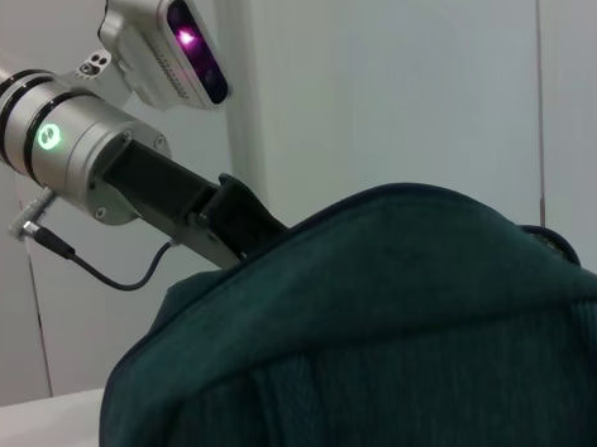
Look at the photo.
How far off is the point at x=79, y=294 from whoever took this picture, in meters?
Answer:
1.463 m, roughly.
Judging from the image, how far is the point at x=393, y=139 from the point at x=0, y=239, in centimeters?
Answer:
Straight line: 87.1 cm.
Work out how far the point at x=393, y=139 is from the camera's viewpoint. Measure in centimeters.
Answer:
About 85.4 cm.
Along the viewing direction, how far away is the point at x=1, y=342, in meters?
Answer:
That's 1.455 m.
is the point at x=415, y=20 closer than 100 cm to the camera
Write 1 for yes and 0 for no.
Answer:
1
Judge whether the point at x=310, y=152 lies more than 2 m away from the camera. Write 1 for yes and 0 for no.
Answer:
0
